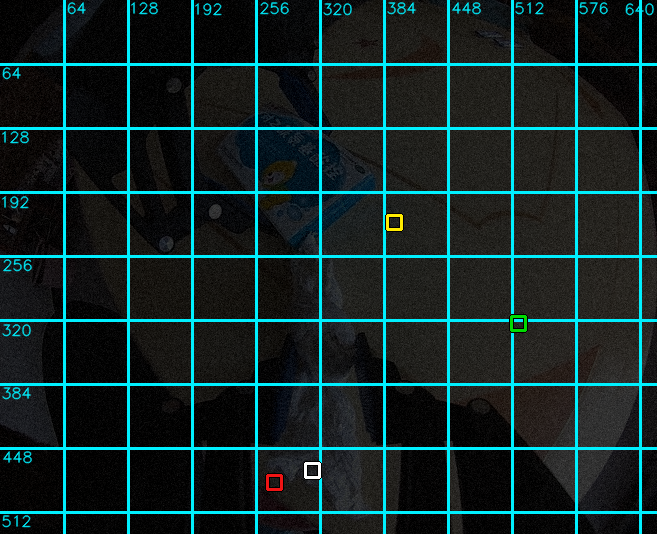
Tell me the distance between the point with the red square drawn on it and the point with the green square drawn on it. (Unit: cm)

17.6 centimetres.

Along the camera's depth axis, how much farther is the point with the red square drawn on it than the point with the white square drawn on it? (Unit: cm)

2.4 centimetres.

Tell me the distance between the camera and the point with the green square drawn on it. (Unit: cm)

11.5 centimetres.

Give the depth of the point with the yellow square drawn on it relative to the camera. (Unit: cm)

14.4 centimetres.

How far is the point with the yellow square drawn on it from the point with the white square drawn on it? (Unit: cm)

14.0 centimetres.

